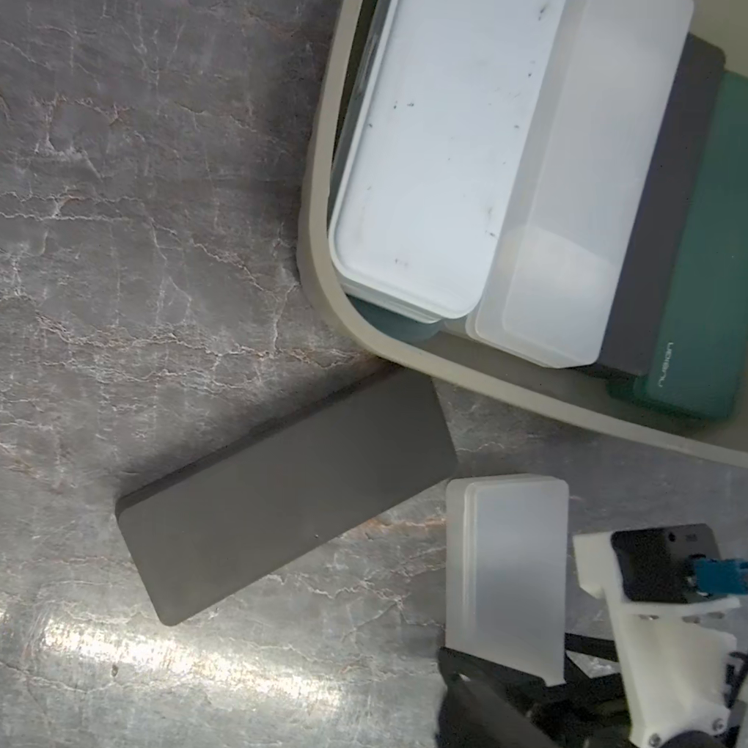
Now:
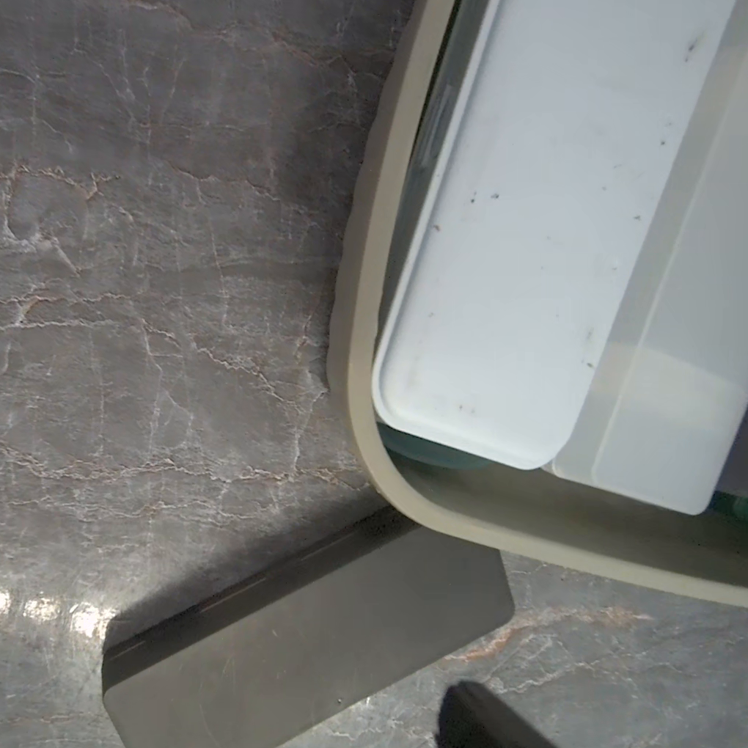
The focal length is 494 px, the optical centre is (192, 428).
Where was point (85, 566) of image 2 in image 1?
[102, 422]
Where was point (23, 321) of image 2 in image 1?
[57, 214]
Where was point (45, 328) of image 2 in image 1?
[75, 220]
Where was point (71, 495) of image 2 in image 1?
[92, 359]
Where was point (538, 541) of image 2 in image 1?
[463, 369]
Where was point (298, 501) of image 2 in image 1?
[277, 376]
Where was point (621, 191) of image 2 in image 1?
[502, 108]
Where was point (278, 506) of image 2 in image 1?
[261, 379]
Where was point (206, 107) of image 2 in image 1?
[200, 61]
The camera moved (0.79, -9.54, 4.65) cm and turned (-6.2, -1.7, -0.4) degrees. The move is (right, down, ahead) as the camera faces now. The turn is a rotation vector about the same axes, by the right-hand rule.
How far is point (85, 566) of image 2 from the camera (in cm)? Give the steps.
In image 1: (102, 422)
Lens distortion: small, but non-square pixels can throw off triangulation
Depth by eye ~ 23.4 cm
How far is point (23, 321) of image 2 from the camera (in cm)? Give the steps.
In image 1: (57, 214)
Lens distortion: small, but non-square pixels can throw off triangulation
Depth by eye ~ 21.0 cm
